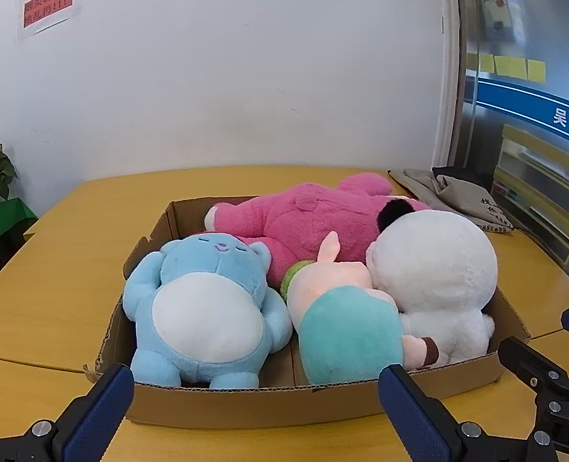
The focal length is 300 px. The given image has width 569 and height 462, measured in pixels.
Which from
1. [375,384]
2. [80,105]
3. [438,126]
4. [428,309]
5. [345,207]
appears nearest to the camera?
[375,384]

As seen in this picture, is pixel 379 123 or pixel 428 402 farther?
pixel 379 123

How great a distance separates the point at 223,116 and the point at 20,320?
0.79m

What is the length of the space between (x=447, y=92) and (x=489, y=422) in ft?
3.50

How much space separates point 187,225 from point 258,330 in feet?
0.96

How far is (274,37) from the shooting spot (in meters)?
0.77

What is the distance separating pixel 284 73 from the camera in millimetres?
835

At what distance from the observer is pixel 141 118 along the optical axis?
0.84 metres

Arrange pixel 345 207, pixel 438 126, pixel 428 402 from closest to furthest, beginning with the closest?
pixel 428 402, pixel 345 207, pixel 438 126

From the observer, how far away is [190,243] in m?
0.30

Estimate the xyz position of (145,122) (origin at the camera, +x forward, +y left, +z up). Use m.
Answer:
(0.844, 0.437, 0.372)

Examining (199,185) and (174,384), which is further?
(199,185)

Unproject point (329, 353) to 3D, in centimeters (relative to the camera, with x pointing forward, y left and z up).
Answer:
(22.5, -3.8, -9.8)

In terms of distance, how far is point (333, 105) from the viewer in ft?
2.96

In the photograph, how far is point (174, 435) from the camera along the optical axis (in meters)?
0.21

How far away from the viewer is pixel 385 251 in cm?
30.6

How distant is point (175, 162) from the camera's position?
928 millimetres

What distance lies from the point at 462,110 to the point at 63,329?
1293 millimetres

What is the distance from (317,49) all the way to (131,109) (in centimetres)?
61.6

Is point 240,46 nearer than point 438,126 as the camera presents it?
Yes

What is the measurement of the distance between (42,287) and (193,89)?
0.71 meters

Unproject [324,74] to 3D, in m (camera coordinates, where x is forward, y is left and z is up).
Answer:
(0.849, -0.135, 0.504)

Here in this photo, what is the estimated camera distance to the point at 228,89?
841 mm
